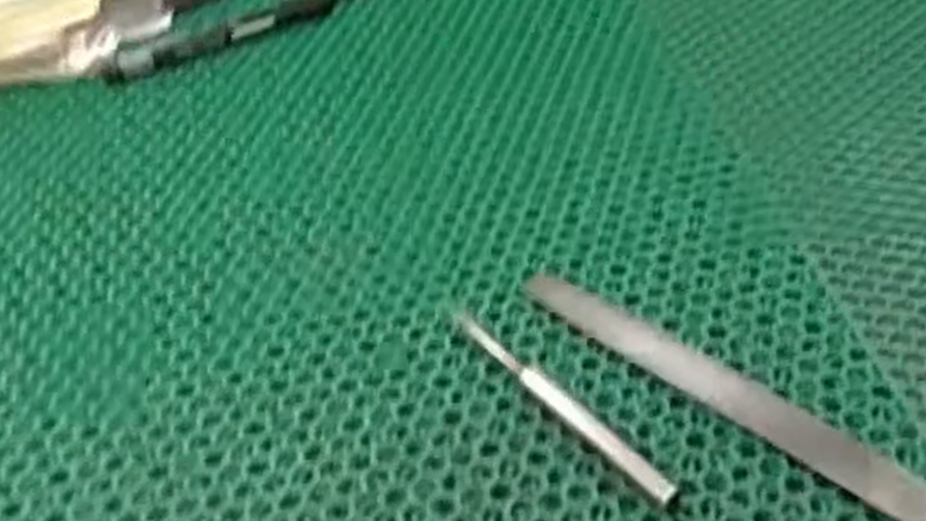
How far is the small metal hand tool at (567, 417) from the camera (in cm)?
44.5
